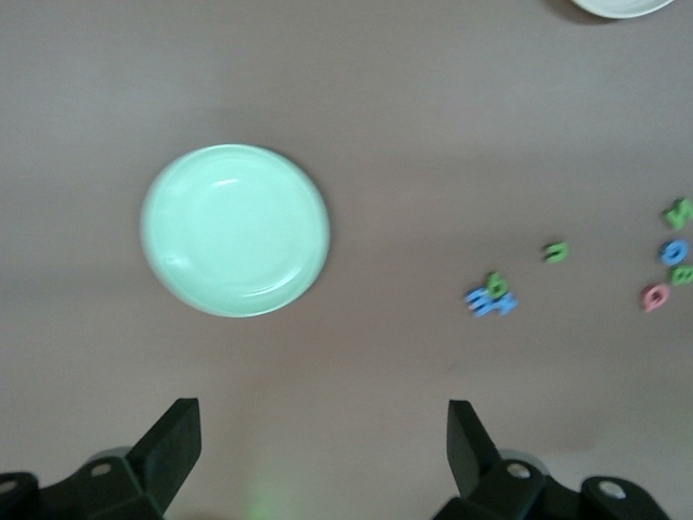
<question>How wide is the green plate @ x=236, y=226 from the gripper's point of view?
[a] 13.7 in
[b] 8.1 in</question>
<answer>b</answer>
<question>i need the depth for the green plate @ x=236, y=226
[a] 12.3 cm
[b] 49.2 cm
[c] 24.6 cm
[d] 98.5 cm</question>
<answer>b</answer>
